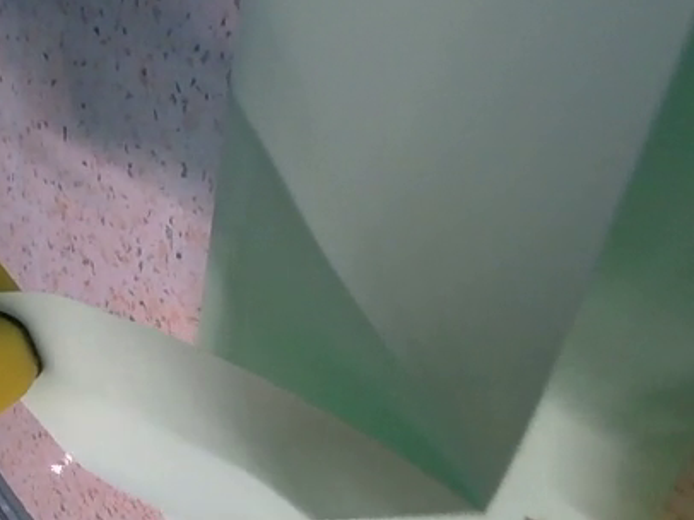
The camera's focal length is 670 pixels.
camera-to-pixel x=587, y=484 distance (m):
0.100
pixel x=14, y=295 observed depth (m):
0.101
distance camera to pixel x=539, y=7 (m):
0.093
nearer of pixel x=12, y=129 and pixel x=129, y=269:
pixel x=129, y=269
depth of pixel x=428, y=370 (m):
0.117
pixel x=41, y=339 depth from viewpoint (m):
0.107
